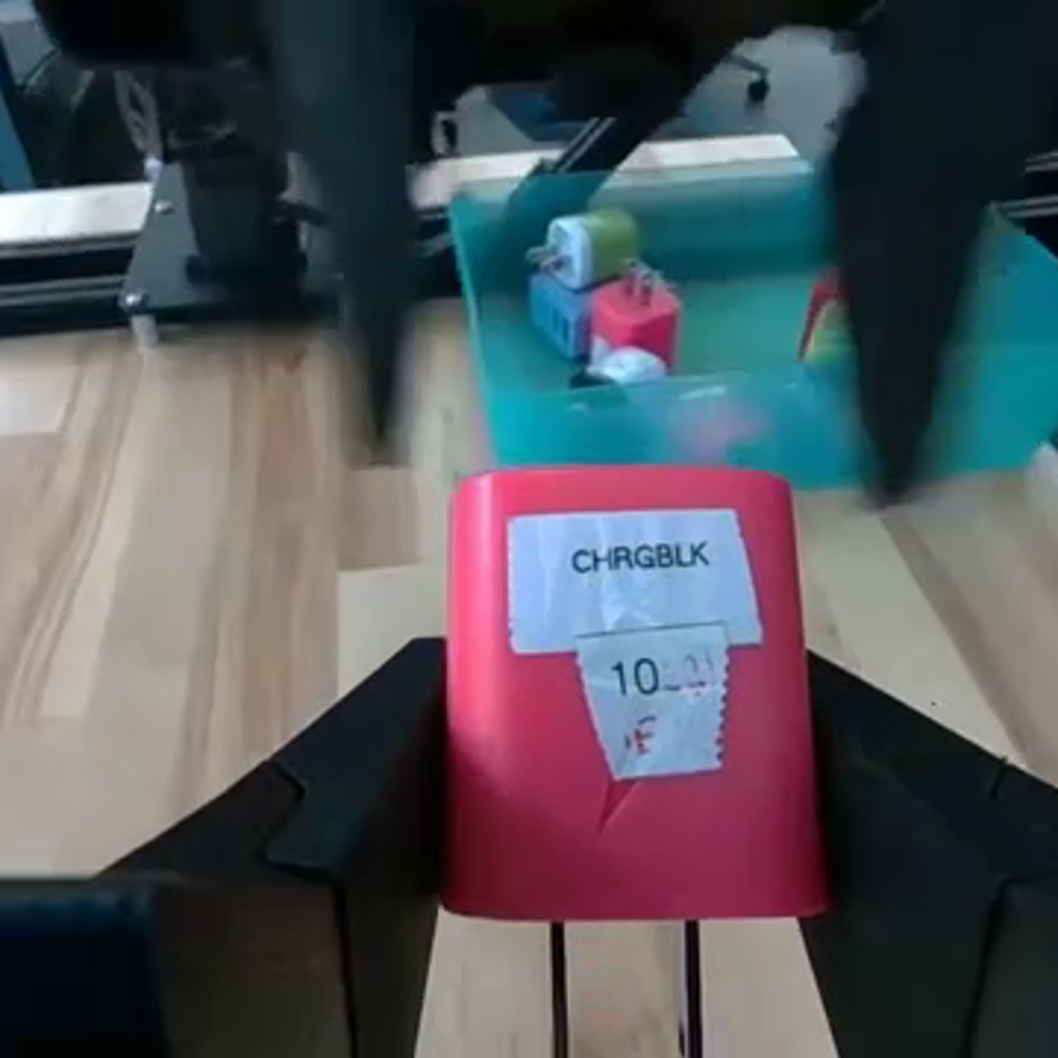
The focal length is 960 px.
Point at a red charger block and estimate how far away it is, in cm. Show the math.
Location: (630, 774)
Edges: (633, 468), (633, 918)
Apparent size = 918 - 468 = 450 px
Physical size ≈ 3.8 cm
Distance from the camera = focal length * physical size / apparent size = 960 * 3.8 / 450 = 8.1 cm
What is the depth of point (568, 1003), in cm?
25.5
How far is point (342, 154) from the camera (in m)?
0.101
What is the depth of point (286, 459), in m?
0.427
